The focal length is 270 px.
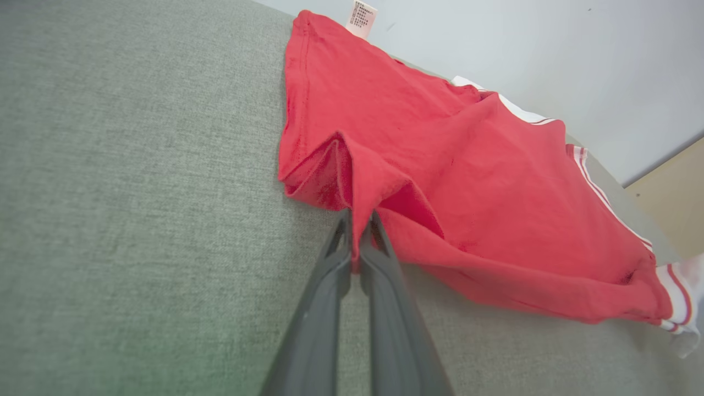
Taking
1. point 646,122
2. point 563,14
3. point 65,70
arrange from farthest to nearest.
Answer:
1. point 646,122
2. point 563,14
3. point 65,70

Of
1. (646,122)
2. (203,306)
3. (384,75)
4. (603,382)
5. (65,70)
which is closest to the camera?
(203,306)

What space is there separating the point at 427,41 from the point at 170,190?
1.883 feet

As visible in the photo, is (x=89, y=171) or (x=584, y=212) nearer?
(x=89, y=171)

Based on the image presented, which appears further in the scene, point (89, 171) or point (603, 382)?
point (603, 382)

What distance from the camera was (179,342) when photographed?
0.094 meters

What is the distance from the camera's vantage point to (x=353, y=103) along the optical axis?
217mm

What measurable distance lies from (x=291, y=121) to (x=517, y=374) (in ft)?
0.654

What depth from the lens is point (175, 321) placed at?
0.317ft

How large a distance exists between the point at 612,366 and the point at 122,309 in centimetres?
30.3

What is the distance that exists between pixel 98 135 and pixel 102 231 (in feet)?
0.165

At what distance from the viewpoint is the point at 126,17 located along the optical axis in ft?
0.561

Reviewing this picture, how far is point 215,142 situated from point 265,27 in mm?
169

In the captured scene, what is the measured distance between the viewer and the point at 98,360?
0.271 ft

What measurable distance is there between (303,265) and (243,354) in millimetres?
43

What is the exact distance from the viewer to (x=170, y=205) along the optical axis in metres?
0.115

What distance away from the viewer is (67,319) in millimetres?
84

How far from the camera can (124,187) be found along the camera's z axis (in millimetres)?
111

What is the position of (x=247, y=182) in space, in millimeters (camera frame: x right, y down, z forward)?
(-54, -14, 135)

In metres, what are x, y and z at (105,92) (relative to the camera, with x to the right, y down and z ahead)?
(-0.127, -0.061, 0.131)

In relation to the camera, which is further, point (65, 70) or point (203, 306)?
point (65, 70)

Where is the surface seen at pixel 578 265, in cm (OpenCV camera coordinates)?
(18.8, 4.6, 21.8)

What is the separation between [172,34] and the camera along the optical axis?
17.8 centimetres
